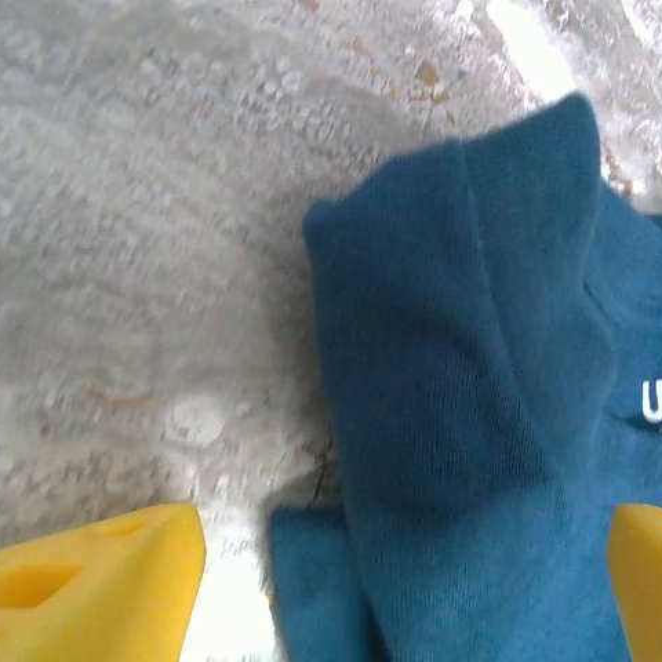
Tell me the sideways offset of the blue cloth at pixel [548, 355] relative to the end effector.
=> right: 2.7 cm
Given the gripper's current pointing direction, how far ahead of the fingertips is the blue cloth at pixel [548, 355]?
=> 2.1 cm
Up or down in my own frame, to aim at the blue cloth at pixel [548, 355]?
=> up
